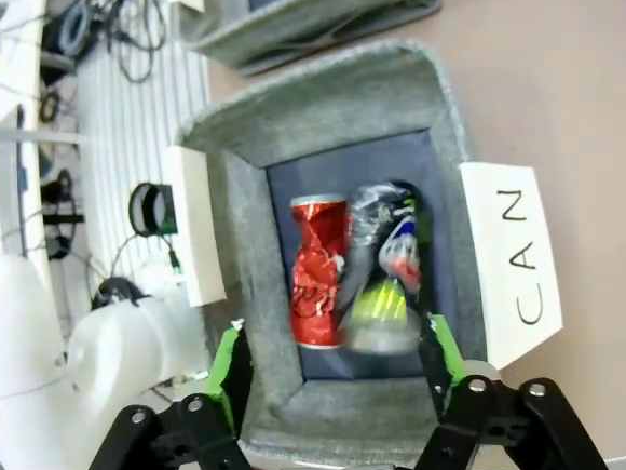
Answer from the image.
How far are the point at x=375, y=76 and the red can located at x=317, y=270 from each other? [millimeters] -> approx 161 mm
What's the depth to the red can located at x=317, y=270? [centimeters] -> It's roughly 32.5 cm from the lens.
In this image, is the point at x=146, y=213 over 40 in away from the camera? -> No
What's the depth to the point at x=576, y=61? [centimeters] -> It's about 25.9 cm away.
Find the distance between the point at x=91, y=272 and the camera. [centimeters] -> Somewhere near 77.8 cm.
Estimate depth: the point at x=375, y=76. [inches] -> Roughly 10.8 in.
